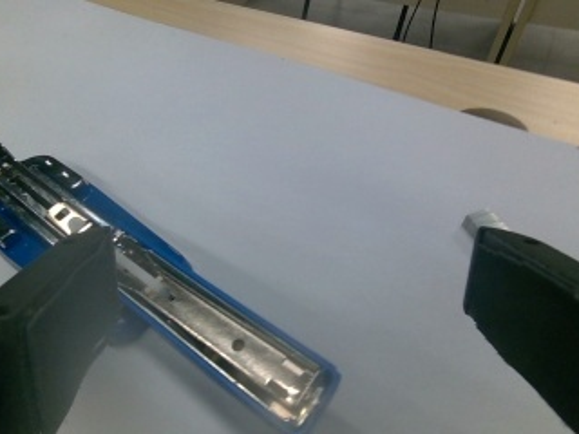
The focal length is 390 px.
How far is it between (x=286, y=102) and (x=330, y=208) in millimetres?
98

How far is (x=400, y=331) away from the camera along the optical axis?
0.17m

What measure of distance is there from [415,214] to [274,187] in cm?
7.6

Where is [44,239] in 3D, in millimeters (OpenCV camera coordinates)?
(-117, 11, 177)

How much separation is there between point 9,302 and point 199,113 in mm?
228

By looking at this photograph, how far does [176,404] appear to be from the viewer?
150mm

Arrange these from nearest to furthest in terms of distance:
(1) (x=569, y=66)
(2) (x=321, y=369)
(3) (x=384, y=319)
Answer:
(2) (x=321, y=369), (3) (x=384, y=319), (1) (x=569, y=66)

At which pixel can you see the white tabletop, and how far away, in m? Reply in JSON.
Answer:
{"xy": [279, 154], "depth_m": 0.237}

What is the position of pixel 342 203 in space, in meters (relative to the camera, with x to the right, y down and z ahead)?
(0.028, -0.007, 0.212)

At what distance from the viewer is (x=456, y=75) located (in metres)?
0.32

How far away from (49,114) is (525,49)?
1370 mm

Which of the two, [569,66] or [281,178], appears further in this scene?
[569,66]

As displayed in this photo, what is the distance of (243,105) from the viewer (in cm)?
27.0

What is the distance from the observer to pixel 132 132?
0.839ft

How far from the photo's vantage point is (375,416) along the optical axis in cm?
14.8

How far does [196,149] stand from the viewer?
243 millimetres

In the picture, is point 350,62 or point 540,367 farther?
point 350,62

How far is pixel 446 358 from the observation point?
0.527ft
